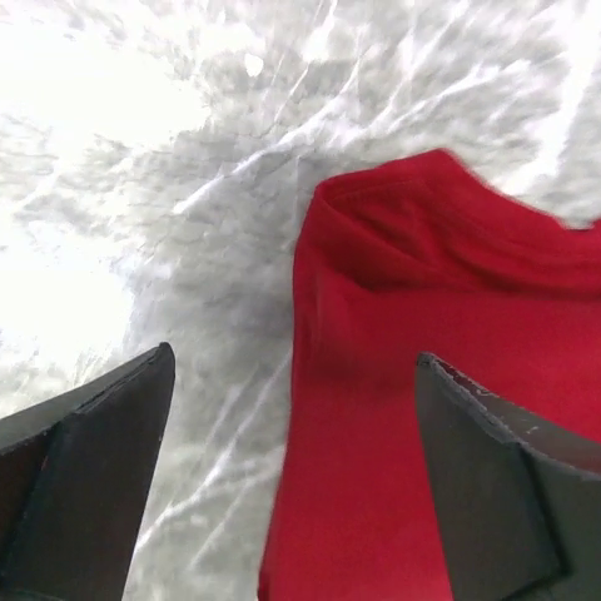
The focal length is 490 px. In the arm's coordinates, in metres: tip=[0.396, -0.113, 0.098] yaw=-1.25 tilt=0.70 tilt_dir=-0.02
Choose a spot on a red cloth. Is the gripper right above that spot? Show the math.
Red cloth: at (582, 324)
Spot straight below the gripper: (254, 304)
Offset right in the image ≈ 0.172 m
Offset up in the image ≈ -0.017 m
Image right, in the arm's axes = (cos(yaw), sin(yaw)) = (cos(-1.25), sin(-1.25)) = (0.315, -0.949)
Image up, in the arm's axes = (-sin(yaw), cos(yaw)) = (0.949, 0.315)
Move = offset right × image right + offset up × image up = 0.172 × (0.315, -0.949) + (-0.017) × (0.949, 0.315) = (0.038, -0.169) m
Goal = tip + move = (0.396, -0.113) + (0.038, -0.169) = (0.434, -0.282) m
Distance to move = √(0.038² + (-0.169)²) = 0.173 m
Lined up (within 0.02 m)? 0.173 ≥ 0.02, so no
